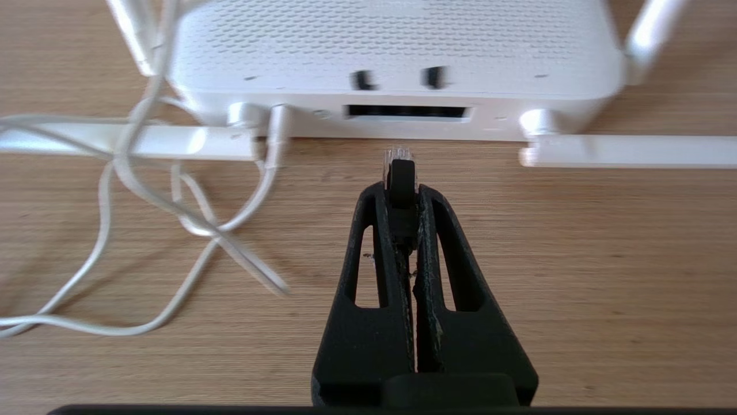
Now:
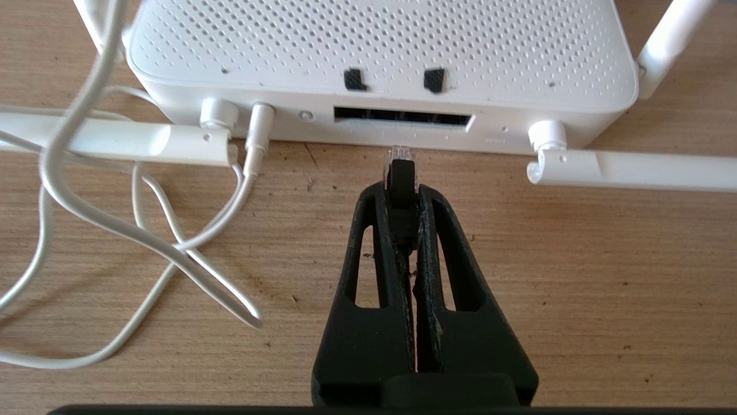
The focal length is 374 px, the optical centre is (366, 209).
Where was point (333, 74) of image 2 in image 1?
[341, 76]
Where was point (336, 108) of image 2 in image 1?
[346, 106]
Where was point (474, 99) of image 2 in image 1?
[470, 92]
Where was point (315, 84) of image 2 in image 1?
[326, 86]
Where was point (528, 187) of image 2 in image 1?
[524, 170]
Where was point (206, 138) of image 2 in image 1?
[233, 137]
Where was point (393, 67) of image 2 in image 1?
[395, 67]
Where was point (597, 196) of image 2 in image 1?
[591, 177]
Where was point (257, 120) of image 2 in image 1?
[279, 120]
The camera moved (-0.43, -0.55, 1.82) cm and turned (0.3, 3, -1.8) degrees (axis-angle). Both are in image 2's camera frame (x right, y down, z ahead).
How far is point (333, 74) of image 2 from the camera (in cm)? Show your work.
Same point in image 1: (341, 76)
Lens distortion: small
Corrected for the turn = (341, 76) rotated by (-0.3, -3, 1.8) degrees = (325, 77)
Shift in x = 325 − 333 = -8 px, too small to triangulate
Depth by eye ≈ 13.6 cm
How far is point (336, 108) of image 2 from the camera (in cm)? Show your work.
Same point in image 1: (346, 106)
Lens distortion: small
Corrected for the turn = (346, 106) rotated by (-0.3, -3, 1.8) degrees = (330, 107)
Shift in x = 330 − 336 = -6 px, too small to triangulate
Depth by eye ≈ 14.7 cm
